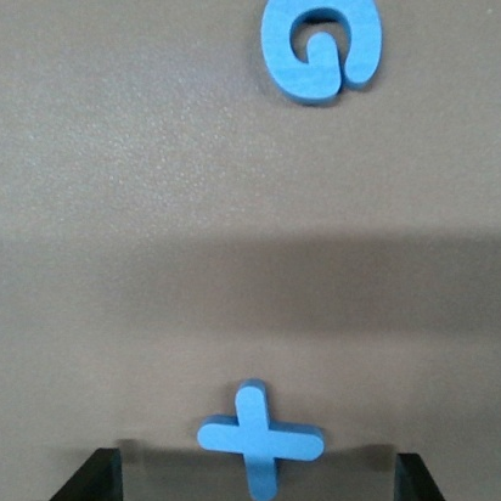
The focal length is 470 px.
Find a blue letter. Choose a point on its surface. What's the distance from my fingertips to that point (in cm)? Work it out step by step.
Where the fingertips would meet: pixel (258, 475), depth ≈ 16.4 cm
Blue letter: pixel (313, 84), depth ≈ 12.5 cm
Ahead = object depth - fingertip depth = 12.5 - 16.4 = -3.9 cm
Right of the fingertips ≈ 1.7 cm
Down from the fingertips ≈ -11.9 cm
Total distance = √(ahead² + right² + down²) = √((-3.9)² + 1.7² + (-11.9)²) = 12.6 cm
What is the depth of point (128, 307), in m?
0.143
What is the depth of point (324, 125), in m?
0.133
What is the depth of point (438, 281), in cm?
14.0
